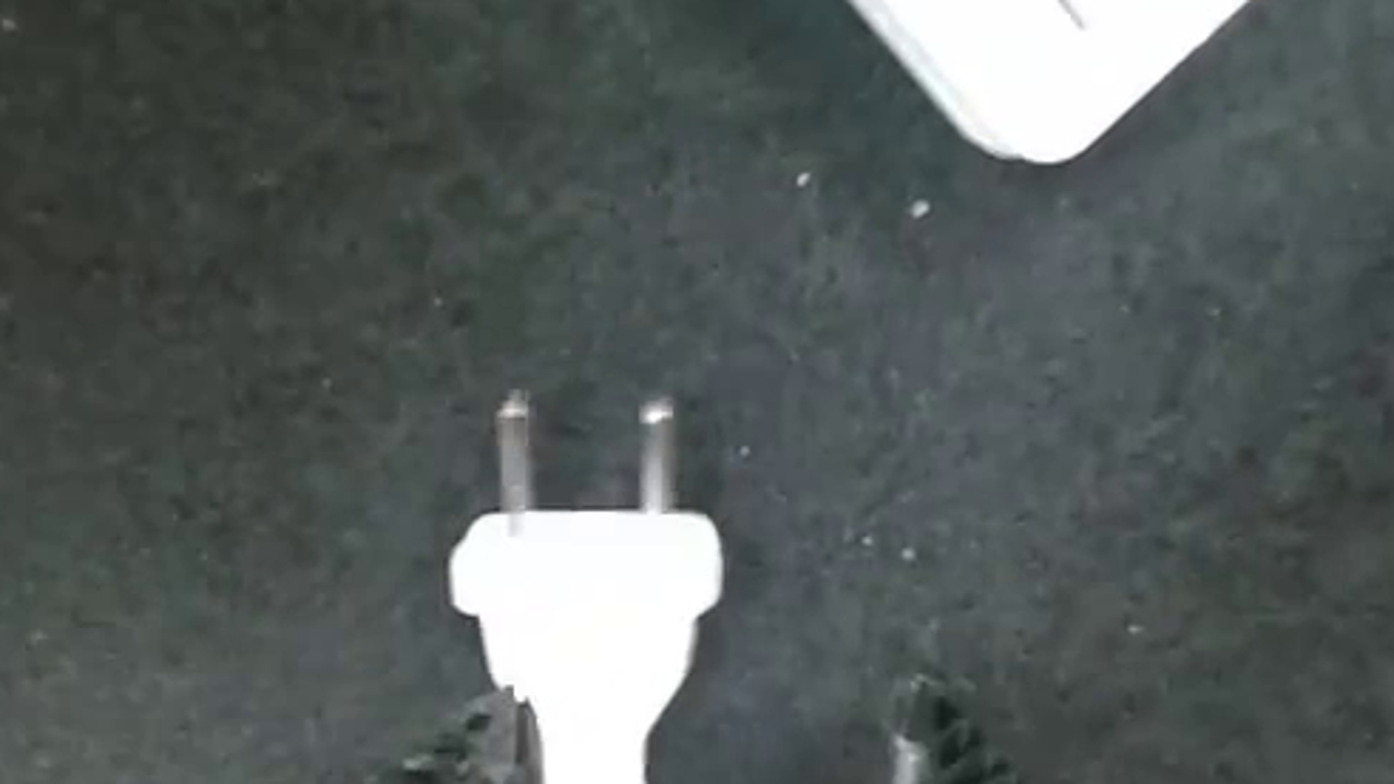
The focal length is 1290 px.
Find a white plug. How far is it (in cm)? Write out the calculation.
Position in the image: (589, 603)
Opposite edges: (452, 583), (690, 660)
Apparent size = sqrt((690 - 452)^2 + (660 - 583)^2) = 250 px
Actual size: about 2.4 cm
Distance = focal length * actual size / apparent size = 1290 * 2.4 / 250 = 12.4 cm
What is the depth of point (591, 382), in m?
0.121
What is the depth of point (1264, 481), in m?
0.127
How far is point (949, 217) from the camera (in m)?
0.117
